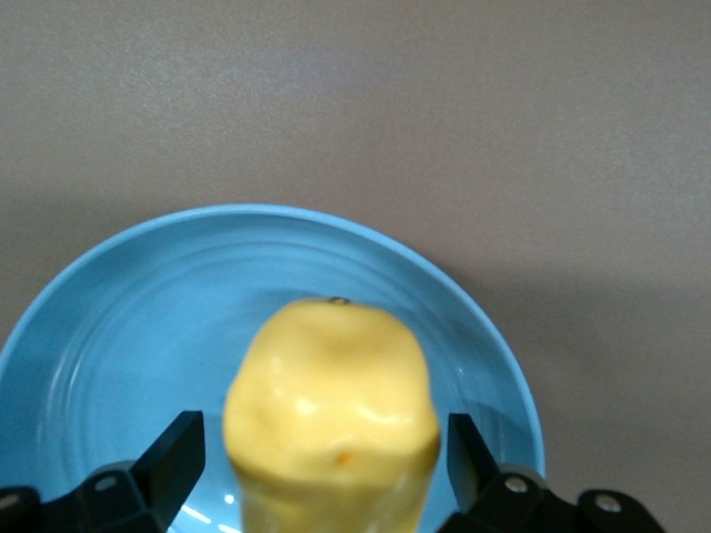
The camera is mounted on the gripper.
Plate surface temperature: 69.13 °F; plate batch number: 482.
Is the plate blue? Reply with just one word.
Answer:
Yes
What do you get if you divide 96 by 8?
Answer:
12
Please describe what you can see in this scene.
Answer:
A shiny, lumpy yellow object that looks like a fruit or vegetable rests on a round blue plate. The plate is on a plain greyish-brown surface, and your two black gripper fingers reach in from the bottom on either side of the yellow object.
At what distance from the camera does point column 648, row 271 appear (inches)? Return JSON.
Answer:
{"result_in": 6.3}
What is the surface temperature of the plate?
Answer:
69.13 °F
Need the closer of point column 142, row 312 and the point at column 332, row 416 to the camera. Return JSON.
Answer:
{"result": "point at column 332, row 416"}
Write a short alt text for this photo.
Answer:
A lumpy yellow object sits on a blue plate between two black gripper fingers.
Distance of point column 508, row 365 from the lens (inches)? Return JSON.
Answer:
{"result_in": 5.7}
